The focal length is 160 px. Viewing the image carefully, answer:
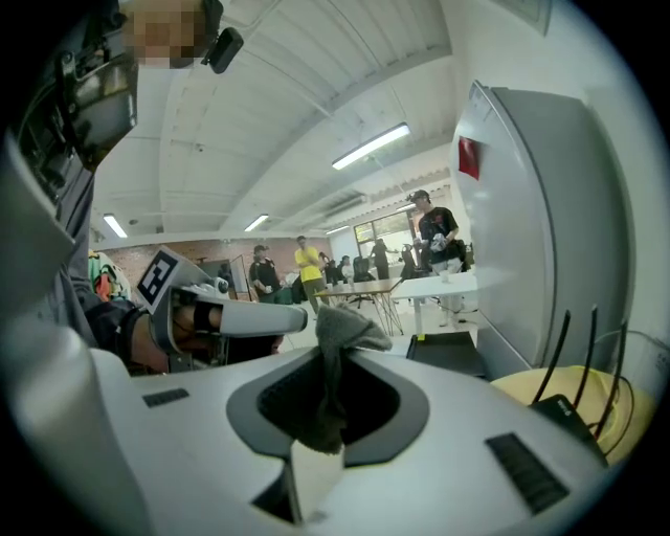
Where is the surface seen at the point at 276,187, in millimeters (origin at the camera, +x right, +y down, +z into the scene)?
(-1176, -1634, 2910)

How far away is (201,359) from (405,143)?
346.7 centimetres

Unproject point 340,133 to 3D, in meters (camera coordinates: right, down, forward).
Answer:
(0.087, -1.951, 1.882)

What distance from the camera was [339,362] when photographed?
0.093 m

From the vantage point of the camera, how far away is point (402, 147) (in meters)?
2.362

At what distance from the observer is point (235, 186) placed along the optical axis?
8.093 feet

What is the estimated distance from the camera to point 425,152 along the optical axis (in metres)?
2.274

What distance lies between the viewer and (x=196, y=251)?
128.00 inches

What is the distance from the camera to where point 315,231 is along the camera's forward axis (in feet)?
14.541

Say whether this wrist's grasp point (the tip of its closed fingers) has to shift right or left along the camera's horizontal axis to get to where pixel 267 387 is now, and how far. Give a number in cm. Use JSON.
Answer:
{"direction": "left", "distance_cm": 2.1}

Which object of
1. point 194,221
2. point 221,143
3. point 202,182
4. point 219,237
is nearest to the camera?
point 221,143

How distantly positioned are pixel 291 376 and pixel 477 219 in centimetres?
85.8

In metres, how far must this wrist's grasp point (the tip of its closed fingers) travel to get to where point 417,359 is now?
0.943

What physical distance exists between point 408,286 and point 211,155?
2943mm

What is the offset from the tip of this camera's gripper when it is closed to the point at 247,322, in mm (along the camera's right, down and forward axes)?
(-70, -5, 19)

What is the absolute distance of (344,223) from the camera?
14.320 feet

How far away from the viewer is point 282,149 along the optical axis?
1.892m

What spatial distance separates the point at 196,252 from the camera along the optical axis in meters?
3.246

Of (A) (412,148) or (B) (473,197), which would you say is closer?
(B) (473,197)

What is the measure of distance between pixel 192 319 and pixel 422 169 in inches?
183.38

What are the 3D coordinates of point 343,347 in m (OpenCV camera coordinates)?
(0.006, 0.050, 0.095)

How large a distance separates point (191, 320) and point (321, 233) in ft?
14.596

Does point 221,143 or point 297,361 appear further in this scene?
point 221,143

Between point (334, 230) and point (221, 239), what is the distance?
3.143m

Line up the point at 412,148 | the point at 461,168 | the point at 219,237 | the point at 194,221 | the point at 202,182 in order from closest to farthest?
1. the point at 461,168
2. the point at 202,182
3. the point at 412,148
4. the point at 194,221
5. the point at 219,237

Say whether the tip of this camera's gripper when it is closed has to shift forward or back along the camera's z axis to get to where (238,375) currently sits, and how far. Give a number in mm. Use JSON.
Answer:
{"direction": "back", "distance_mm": 50}

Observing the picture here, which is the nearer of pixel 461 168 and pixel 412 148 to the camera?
pixel 461 168
